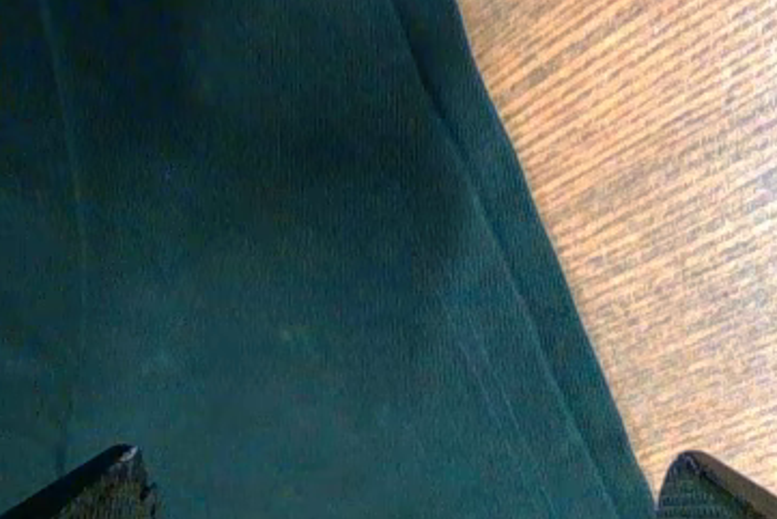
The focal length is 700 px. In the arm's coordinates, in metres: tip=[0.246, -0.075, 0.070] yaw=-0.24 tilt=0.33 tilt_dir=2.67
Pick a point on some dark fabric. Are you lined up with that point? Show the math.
Dark fabric: pixel (125, 201)
Going straight down, the gripper lands at: (513, 262)
Error right in the image ≈ -0.112 m
Error up in the image ≈ 0.003 m
Image right, in the arm's axes = (cos(yaw), sin(yaw)) = (cos(-0.24), sin(-0.24)) = (0.971, -0.238)
Image up, in the arm's axes = (-sin(yaw), cos(yaw)) = (0.238, 0.971)
Move = error right · image right + error up · image up = -0.112 · (0.971, -0.238) + 0.003 · (0.238, 0.971) = (-0.108, 0.030) m
New position = tip + move = (0.246, -0.075) + (-0.108, 0.030) = (0.138, -0.045) m
Length of the move = √((-0.108)² + 0.030²) = 0.112 m
Lined up (within 0.02 m)? 0.112 ≥ 0.02, so no
